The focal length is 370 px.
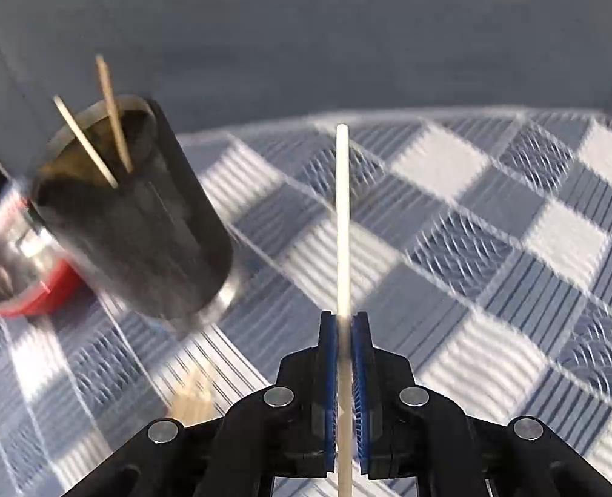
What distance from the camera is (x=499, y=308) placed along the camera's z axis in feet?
0.859

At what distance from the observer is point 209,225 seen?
0.261 meters

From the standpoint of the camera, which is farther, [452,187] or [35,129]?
[35,129]

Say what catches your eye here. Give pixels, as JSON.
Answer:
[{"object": "pale chopstick", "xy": [343, 217]}]

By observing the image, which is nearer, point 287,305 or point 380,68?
point 287,305

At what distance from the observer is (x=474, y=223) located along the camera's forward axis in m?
0.306

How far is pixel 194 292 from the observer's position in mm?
268

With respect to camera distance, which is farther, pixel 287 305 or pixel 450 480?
pixel 287 305

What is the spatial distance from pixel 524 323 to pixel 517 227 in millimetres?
92

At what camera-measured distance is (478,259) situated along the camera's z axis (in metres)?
0.288

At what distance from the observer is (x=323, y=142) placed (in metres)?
0.388

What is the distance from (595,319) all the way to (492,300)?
0.318 ft

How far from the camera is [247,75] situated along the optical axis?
1.168ft

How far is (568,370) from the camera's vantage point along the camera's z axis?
0.727 feet

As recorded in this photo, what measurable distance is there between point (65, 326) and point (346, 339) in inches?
13.34

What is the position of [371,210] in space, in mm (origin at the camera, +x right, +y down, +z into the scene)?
(59, -35, 333)

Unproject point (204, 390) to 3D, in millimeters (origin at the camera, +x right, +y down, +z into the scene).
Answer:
(-81, 111, 271)

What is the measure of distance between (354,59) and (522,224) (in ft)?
0.746
